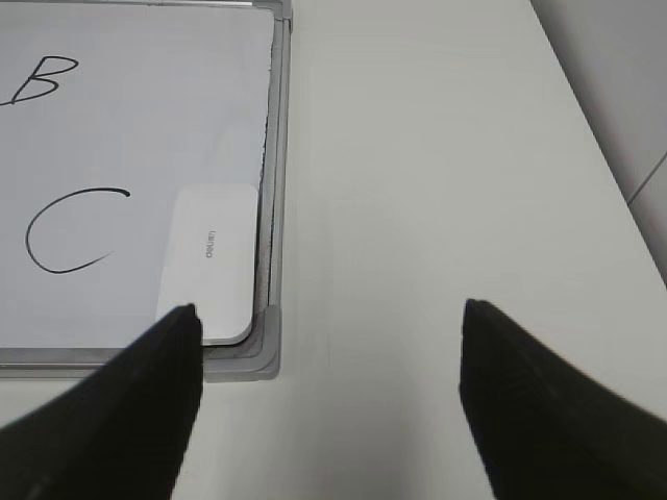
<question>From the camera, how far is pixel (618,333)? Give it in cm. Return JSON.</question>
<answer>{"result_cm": 37.9}</answer>
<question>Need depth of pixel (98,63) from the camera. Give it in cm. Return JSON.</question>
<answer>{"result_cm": 52.6}</answer>
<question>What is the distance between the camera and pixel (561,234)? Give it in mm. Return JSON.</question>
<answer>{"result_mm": 433}</answer>
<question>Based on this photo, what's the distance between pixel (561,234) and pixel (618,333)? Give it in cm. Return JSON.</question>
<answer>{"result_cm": 9.2}</answer>
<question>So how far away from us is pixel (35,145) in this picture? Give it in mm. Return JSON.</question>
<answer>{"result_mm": 452}</answer>
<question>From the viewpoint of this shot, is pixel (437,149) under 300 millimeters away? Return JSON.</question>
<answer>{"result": false}</answer>
